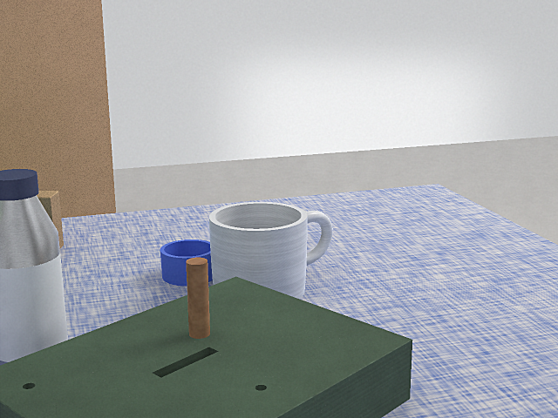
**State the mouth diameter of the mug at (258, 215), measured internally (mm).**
70 mm

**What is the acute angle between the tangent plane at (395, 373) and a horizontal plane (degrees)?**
90°

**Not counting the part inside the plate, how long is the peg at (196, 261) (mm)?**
48 mm

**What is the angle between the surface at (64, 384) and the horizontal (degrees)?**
0°

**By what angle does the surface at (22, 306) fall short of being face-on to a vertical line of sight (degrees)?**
90°

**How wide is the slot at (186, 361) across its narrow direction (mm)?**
8 mm

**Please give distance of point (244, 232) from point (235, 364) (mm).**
171 mm

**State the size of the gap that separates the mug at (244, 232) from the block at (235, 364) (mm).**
33 mm

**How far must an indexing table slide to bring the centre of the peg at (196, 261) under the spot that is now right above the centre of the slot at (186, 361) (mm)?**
37 mm

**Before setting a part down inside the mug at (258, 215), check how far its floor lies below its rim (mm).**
57 mm

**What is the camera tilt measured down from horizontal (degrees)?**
17°

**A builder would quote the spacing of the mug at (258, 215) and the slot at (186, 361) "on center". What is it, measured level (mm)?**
208 mm

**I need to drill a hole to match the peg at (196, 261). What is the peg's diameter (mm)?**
13 mm

